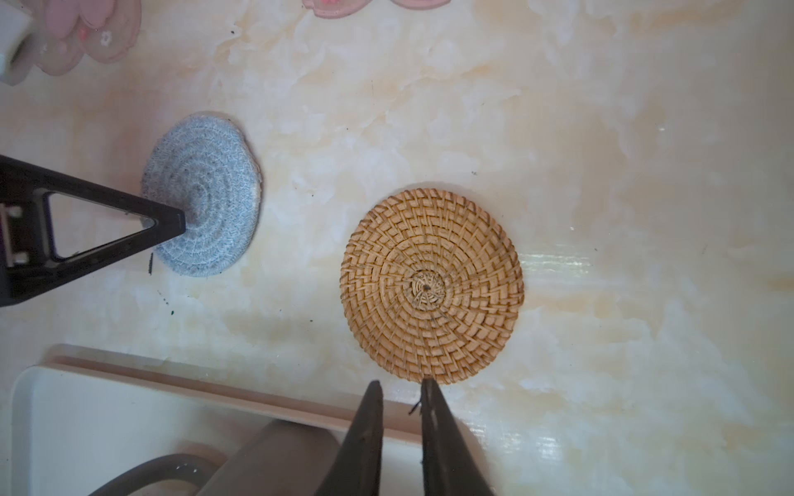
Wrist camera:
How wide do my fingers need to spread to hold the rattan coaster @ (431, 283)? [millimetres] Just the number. 106
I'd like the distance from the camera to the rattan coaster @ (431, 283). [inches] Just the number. 6.4
